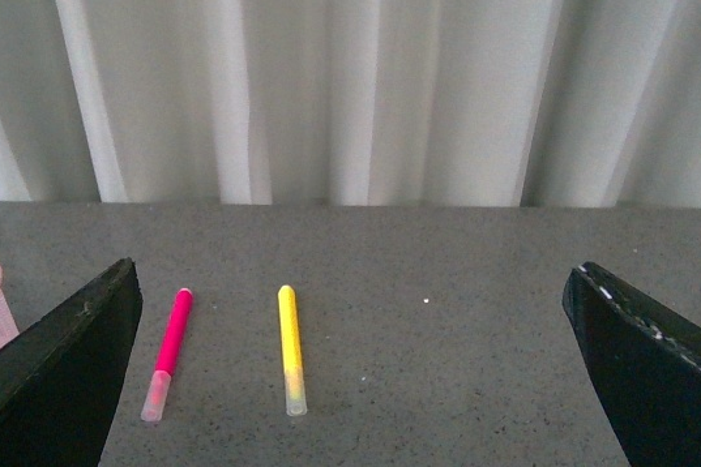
Question: Distance of the pink pen @ (169, 352) from the gripper fingertips?
A: 8.6 inches B: 15.0 inches
Answer: B

